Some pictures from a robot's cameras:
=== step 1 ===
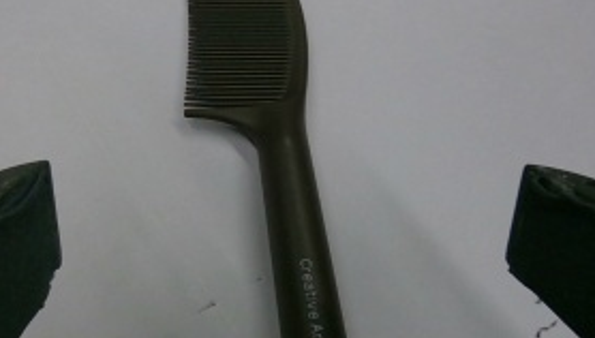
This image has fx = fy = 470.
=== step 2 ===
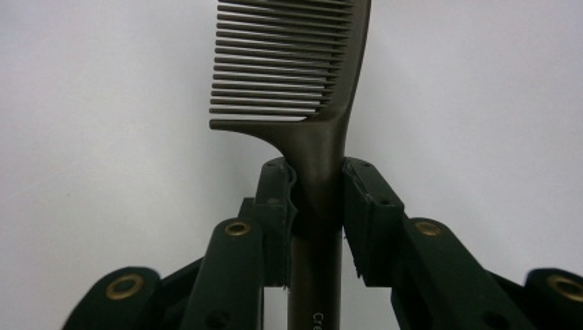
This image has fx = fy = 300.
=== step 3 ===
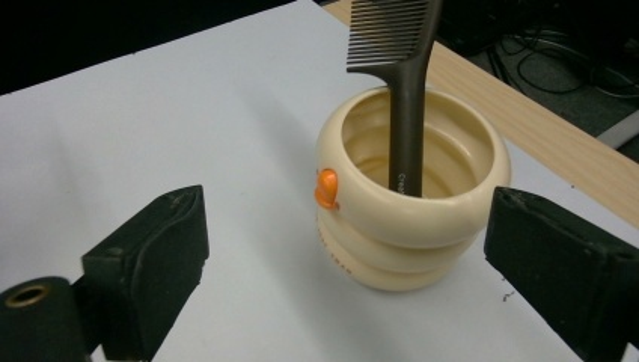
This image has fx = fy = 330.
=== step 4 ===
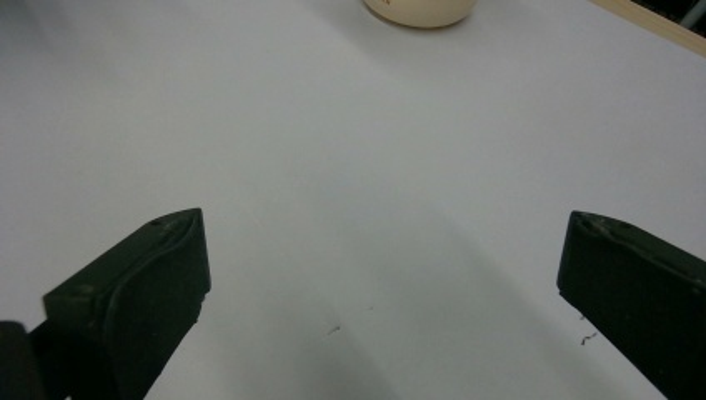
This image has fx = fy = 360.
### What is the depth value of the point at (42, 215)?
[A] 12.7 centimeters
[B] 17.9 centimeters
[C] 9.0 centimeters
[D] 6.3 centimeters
[B] 17.9 centimeters

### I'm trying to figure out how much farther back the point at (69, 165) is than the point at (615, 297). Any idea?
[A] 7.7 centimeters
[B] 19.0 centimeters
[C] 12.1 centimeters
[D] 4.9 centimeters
[C] 12.1 centimeters

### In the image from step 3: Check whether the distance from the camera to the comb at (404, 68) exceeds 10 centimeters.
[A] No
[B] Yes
[B] Yes

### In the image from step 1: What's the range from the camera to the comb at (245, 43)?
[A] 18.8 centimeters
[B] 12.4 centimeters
[A] 18.8 centimeters

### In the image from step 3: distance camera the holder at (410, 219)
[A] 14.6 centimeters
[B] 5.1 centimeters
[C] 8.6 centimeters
[A] 14.6 centimeters

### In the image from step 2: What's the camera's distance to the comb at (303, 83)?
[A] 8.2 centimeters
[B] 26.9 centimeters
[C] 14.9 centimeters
[A] 8.2 centimeters

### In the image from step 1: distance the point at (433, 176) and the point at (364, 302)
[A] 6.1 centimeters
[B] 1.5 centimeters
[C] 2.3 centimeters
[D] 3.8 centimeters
[A] 6.1 centimeters

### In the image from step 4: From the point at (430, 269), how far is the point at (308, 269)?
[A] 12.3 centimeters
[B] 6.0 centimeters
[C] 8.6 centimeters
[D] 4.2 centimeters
[B] 6.0 centimeters

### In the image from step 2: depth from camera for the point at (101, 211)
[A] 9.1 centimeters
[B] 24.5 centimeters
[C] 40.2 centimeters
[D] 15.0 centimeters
[D] 15.0 centimeters

